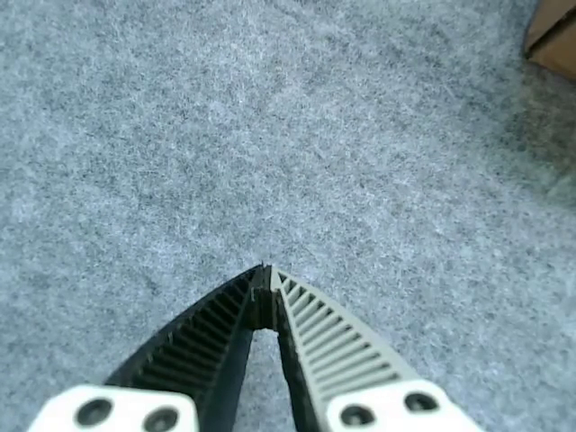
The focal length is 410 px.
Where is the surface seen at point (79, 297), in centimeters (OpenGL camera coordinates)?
(-6.4, -2.7, -13.1)

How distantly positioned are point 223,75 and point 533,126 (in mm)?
111

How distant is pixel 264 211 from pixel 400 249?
48 millimetres

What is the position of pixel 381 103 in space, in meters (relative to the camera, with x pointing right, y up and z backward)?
(0.035, 0.038, -0.143)

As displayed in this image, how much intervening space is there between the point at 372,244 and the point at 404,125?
0.04m

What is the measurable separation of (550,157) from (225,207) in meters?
0.12

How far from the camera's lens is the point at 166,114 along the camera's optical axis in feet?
0.45

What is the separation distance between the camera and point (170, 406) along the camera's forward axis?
0.07m

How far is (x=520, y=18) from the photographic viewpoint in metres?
0.15

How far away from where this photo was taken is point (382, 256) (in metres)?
0.14

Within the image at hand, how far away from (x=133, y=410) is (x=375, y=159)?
105 mm

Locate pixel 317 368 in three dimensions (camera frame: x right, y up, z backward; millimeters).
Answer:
(7, -33, -86)

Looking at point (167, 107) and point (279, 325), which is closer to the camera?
point (279, 325)

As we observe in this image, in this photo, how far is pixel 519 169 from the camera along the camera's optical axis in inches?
5.68

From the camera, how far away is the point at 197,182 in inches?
5.36

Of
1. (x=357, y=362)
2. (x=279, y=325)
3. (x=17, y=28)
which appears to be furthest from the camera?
(x=17, y=28)

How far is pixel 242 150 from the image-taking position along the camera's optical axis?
0.453 ft

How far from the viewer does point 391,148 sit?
5.58 inches

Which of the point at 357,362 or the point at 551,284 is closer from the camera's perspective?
the point at 357,362

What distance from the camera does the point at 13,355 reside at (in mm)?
128

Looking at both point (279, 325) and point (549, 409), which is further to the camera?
point (549, 409)

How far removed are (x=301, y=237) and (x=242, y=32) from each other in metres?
0.07

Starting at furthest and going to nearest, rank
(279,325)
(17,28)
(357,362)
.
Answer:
(17,28) > (279,325) > (357,362)
